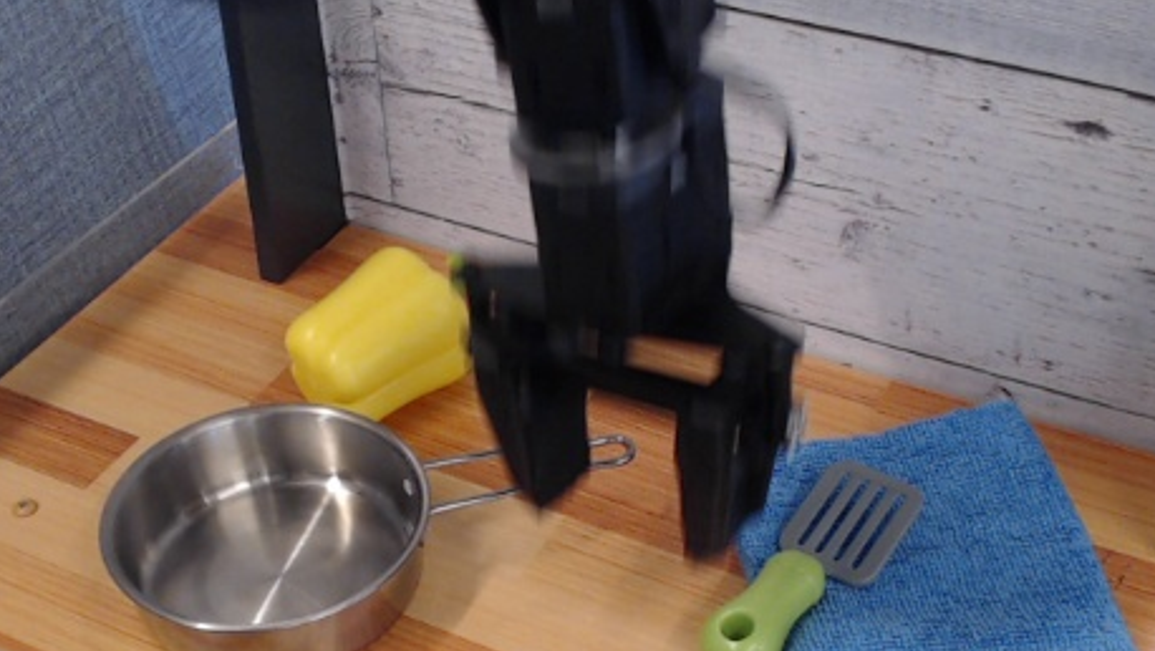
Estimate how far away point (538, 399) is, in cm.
40.9
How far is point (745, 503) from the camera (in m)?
0.401
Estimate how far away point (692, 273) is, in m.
0.377
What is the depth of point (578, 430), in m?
0.430
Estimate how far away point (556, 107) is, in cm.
33.7
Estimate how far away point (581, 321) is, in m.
0.371
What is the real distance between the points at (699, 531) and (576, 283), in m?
0.071
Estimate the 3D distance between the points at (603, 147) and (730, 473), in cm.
8.3
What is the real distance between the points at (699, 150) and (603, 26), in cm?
5.0
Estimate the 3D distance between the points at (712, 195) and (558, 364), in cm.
5.8
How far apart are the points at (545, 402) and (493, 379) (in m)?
0.021
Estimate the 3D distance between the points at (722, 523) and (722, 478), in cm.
1.6
